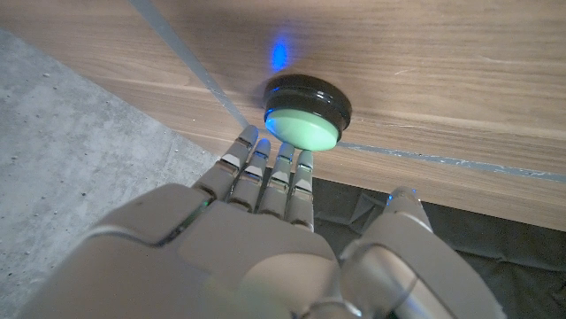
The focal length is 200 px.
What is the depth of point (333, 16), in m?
0.10
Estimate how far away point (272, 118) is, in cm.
15.7
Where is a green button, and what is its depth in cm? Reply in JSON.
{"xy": [303, 115], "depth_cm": 14.5}
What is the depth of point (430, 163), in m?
0.24
